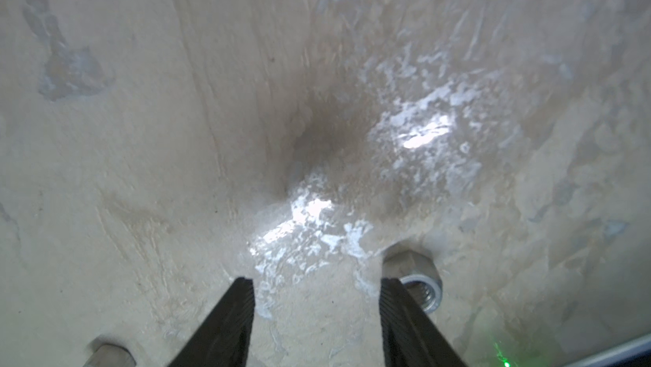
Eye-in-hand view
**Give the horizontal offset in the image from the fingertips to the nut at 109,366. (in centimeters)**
left by 12.0

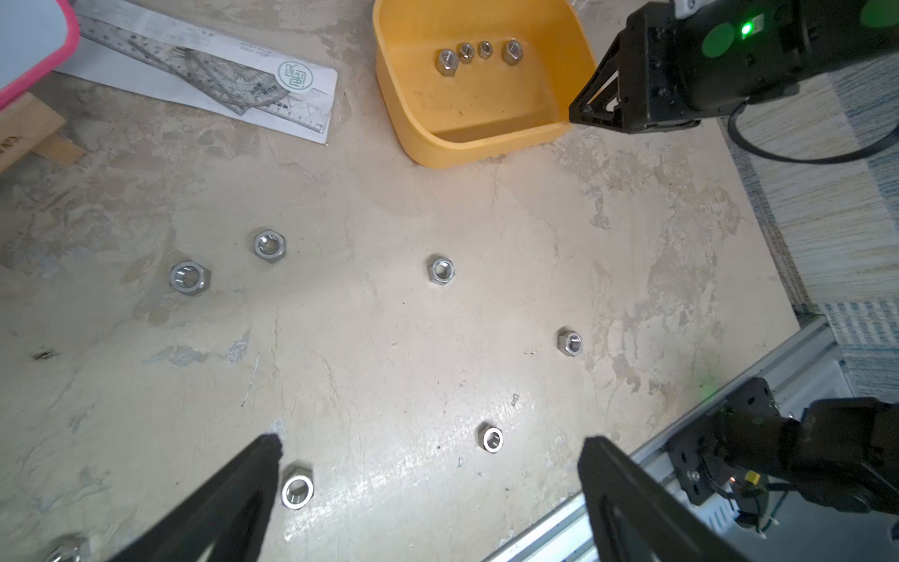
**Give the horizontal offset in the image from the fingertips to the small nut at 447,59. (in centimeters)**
right by 1.3

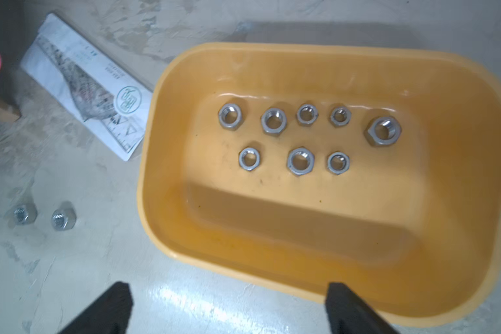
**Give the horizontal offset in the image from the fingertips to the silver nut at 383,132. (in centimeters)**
right by 13.9

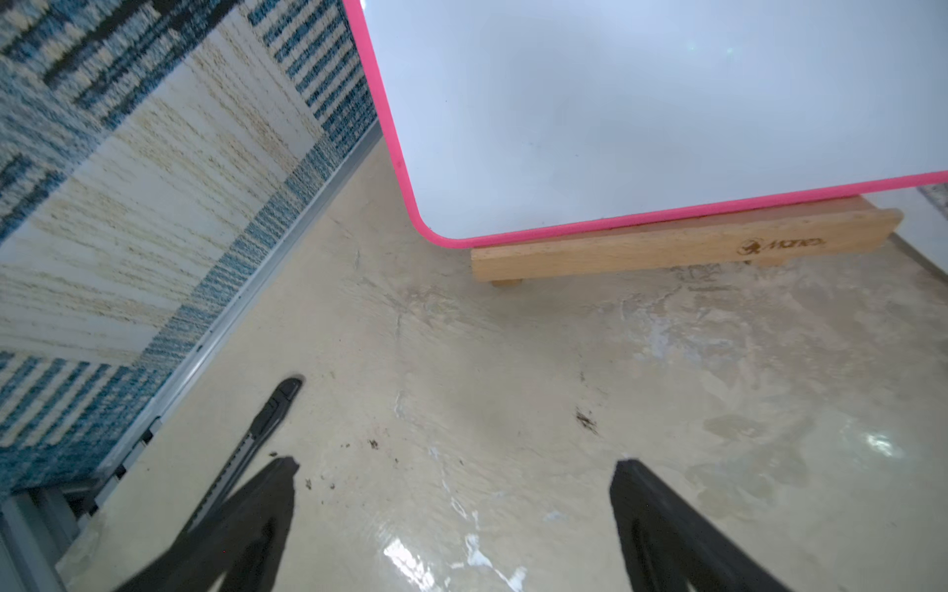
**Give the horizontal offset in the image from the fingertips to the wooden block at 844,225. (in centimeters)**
right by 17.4

